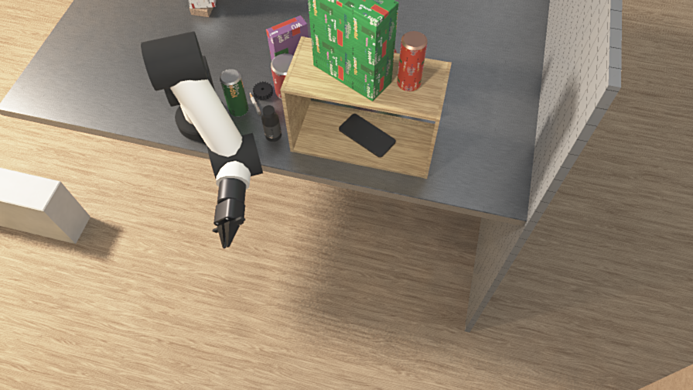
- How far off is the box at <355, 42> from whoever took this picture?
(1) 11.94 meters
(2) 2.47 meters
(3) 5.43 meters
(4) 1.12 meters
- (4) 1.12 meters
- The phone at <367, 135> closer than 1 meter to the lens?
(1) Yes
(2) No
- (2) No
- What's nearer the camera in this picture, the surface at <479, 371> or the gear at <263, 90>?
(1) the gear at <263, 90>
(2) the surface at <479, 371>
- (1) the gear at <263, 90>
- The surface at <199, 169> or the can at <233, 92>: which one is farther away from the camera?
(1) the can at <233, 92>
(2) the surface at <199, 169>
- (2) the surface at <199, 169>
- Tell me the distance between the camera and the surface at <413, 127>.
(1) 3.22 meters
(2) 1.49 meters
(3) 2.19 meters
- (2) 1.49 meters
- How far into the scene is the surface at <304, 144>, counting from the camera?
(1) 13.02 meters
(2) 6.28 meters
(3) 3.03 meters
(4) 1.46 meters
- (4) 1.46 meters
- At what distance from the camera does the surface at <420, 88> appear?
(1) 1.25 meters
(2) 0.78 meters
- (1) 1.25 meters
